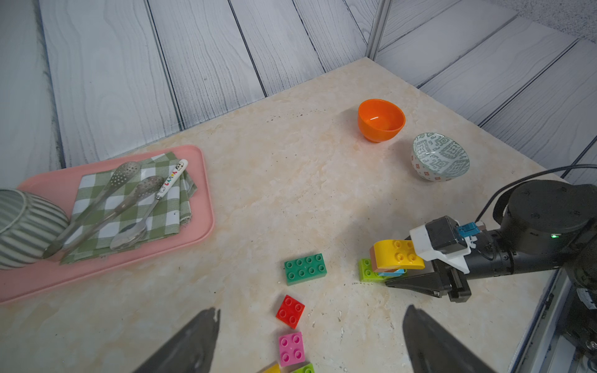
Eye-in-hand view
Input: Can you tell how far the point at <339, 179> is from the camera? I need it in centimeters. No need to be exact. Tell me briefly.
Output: The point at <339, 179> sits about 44 cm away.
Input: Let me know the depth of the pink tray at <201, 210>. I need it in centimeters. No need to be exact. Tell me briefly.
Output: Roughly 37 cm.
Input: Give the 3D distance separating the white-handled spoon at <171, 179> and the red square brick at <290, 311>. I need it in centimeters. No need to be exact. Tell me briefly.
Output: I get 29 cm.
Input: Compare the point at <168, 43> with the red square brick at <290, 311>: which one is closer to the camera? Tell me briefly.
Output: The closer one is the red square brick at <290, 311>.
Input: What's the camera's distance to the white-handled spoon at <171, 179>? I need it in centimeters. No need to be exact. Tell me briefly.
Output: The white-handled spoon at <171, 179> sits about 37 cm away.
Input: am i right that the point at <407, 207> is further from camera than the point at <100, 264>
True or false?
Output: true
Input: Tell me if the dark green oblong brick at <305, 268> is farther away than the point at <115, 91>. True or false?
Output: false
